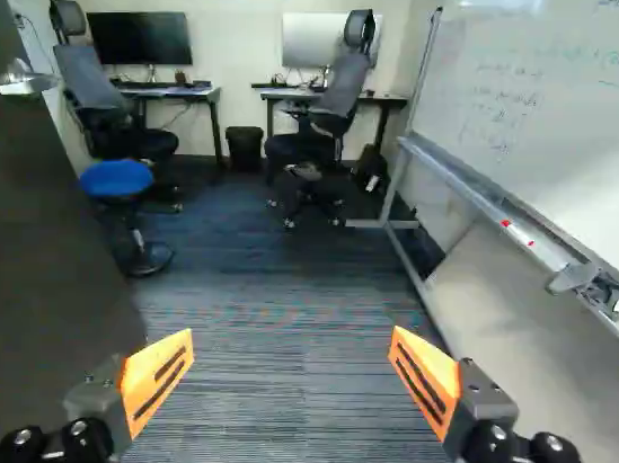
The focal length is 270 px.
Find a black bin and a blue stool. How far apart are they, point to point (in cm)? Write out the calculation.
Black bin: at (245, 139), depth: about 276.1 cm
Blue stool: at (114, 184), depth: about 125.6 cm
Difference in the image plane: about 103.3 cm
Depth difference = 276.1 - 125.6 = 150.5 cm
Total distance = sqrt(difference in the image plane^2 + depth difference^2) = sqrt(103.3^2 + 150.5^2) = 182.5 cm
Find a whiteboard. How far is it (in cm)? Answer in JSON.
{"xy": [528, 94], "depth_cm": 79.6}
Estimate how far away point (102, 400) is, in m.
0.11
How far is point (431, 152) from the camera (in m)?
1.33
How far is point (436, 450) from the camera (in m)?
0.94
